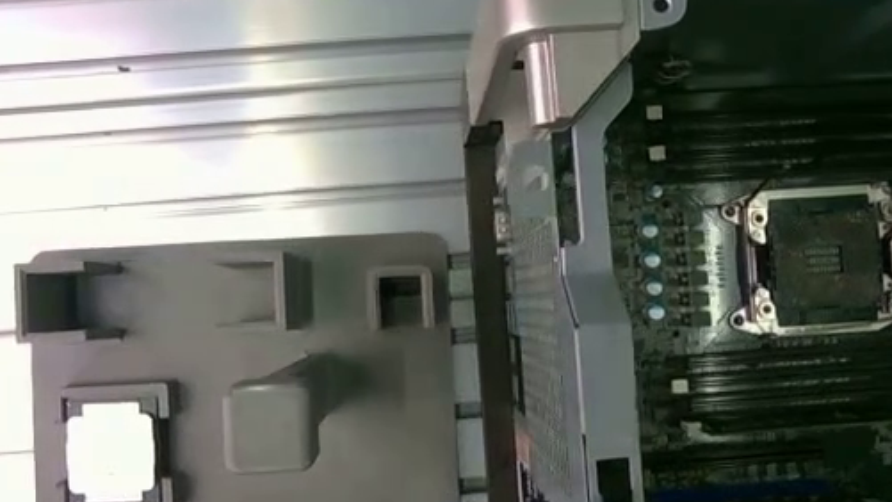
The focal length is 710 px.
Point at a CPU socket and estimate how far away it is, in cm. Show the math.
Position in the image: (832, 266)
Opposite edges: (822, 187), (834, 333)
Size in the image = sqrt((834 - 822)^2 + (333 - 187)^2) = 146 px
Actual size: about 7.5 cm
Depth = focal length * actual size / size in the image = 710 * 7.5 / 146 = 36.5 cm
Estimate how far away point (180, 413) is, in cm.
36.3
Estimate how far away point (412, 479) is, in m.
0.366
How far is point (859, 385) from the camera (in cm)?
35.8
